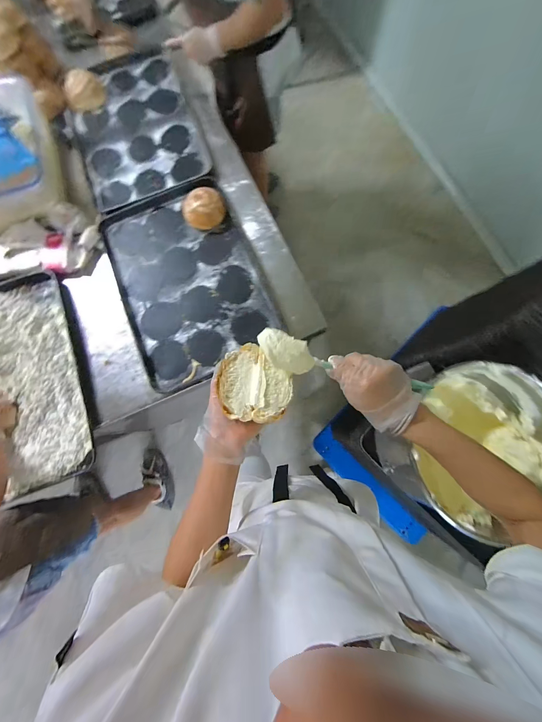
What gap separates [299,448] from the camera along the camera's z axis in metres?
1.36

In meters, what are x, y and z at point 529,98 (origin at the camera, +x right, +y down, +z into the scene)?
(1.184, -1.207, 1.270)

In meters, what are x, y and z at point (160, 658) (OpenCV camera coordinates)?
(-0.082, 0.223, 0.207)

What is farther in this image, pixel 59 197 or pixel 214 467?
pixel 59 197

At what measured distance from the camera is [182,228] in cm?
84.5

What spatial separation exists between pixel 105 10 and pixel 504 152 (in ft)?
6.28

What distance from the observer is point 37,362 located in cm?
74.9

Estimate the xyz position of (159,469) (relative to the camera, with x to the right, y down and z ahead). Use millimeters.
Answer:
(-558, 541, 1382)

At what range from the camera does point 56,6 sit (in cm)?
96.4

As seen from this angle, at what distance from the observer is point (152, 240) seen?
0.85 metres

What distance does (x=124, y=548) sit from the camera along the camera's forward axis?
49.56 inches

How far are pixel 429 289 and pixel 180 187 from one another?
1.33 meters

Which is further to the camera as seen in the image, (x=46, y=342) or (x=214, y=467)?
(x=46, y=342)

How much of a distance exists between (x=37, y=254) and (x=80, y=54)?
84.5 cm

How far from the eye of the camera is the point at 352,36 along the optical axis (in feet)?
6.09

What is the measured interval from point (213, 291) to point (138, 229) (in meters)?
0.32

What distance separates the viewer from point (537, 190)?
4.517 feet

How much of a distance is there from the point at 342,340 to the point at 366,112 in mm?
1709

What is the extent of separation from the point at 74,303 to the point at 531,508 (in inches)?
41.89

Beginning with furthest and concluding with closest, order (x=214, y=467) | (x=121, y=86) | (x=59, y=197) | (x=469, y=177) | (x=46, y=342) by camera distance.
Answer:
1. (x=469, y=177)
2. (x=121, y=86)
3. (x=59, y=197)
4. (x=46, y=342)
5. (x=214, y=467)

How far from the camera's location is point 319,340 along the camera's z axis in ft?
4.75

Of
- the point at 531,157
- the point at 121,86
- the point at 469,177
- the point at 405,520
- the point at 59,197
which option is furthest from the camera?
the point at 469,177

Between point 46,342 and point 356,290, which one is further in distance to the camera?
point 356,290
